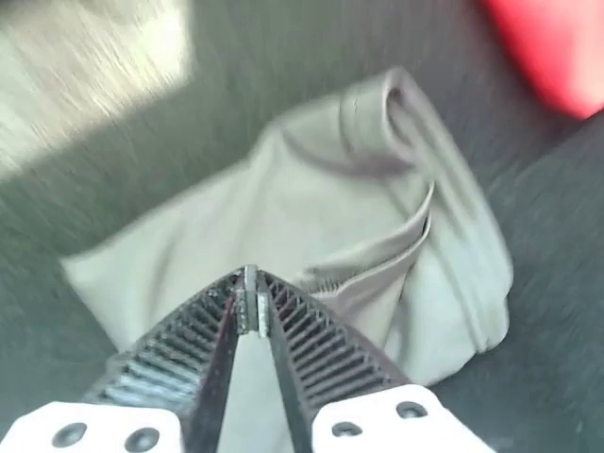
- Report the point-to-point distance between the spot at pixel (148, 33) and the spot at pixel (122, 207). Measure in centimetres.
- Roughly 7.4cm.
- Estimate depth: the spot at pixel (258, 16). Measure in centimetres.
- About 18.0cm from the camera.
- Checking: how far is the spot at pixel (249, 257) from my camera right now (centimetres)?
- Approximately 18.8cm.
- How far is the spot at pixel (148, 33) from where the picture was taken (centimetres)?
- Looks like 18.0cm.
